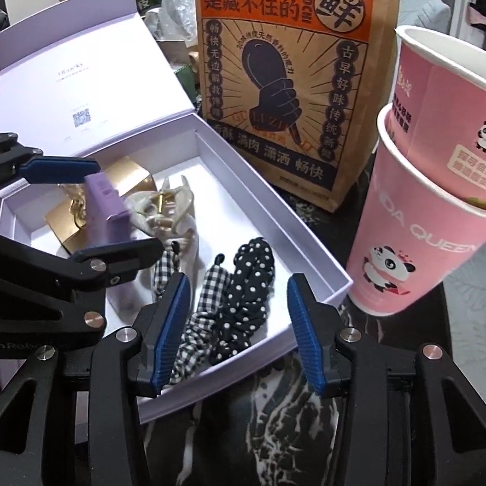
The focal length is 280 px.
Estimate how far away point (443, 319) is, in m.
0.169
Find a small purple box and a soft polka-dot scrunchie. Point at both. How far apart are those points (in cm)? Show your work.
Small purple box: at (107, 211), depth ≈ 13.9 cm
Soft polka-dot scrunchie: at (243, 313), depth ≈ 16.4 cm
Difference across the image ≈ 9.6 cm
Depth difference = 16.4 - 13.9 = 2.5 cm
Straight-line distance = √(difference across the image² + depth difference²) = √(9.6² + 2.5²) = 9.9 cm
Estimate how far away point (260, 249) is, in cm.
20.0
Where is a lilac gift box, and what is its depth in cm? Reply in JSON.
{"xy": [86, 84], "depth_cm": 26.4}
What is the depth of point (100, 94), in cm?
26.2
